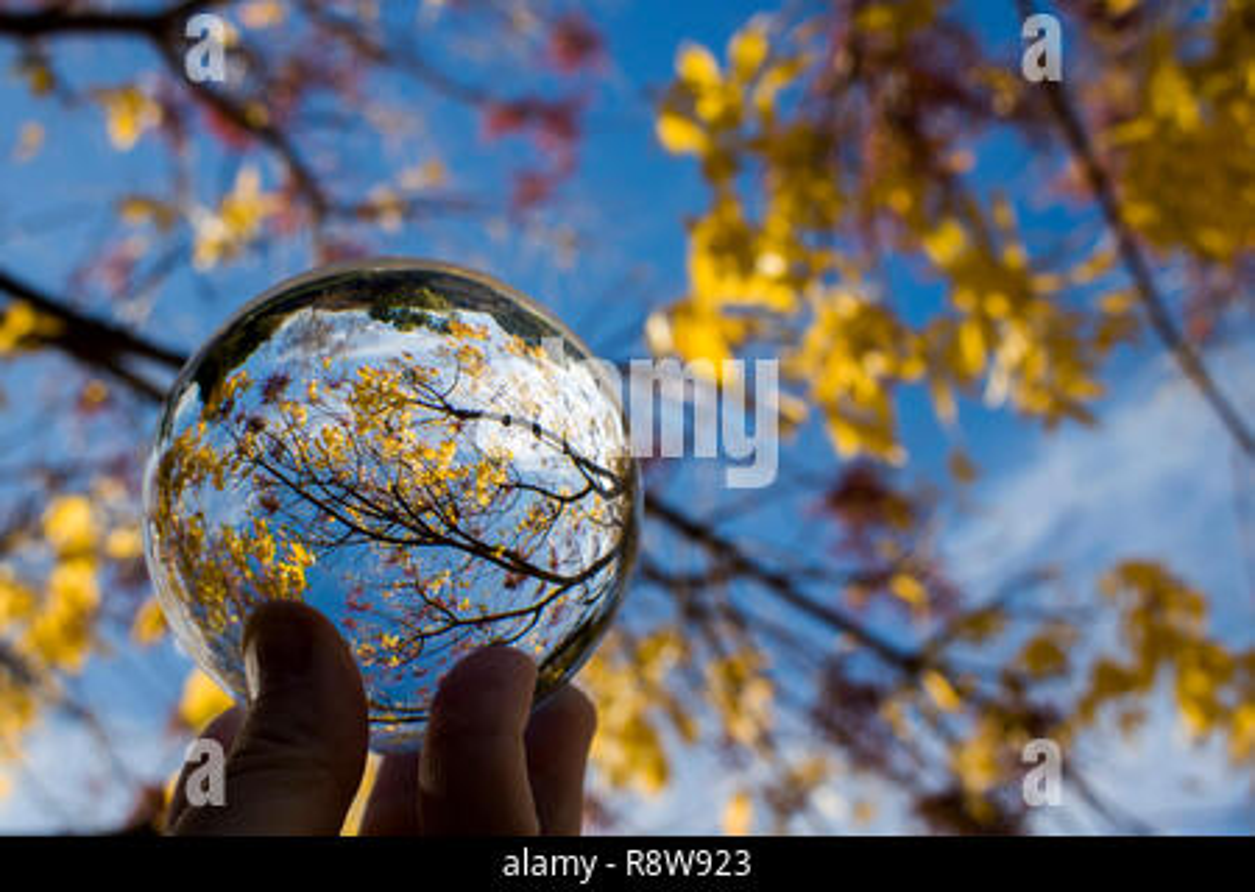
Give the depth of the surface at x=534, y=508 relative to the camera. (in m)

0.17 metres.

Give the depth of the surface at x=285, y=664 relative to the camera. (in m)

0.16 metres.

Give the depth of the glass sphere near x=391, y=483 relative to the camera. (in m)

0.16 metres.

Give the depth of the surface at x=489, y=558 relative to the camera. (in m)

0.16 metres.

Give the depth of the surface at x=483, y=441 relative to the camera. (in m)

0.16 metres.

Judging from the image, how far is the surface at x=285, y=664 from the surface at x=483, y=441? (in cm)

5 centimetres.

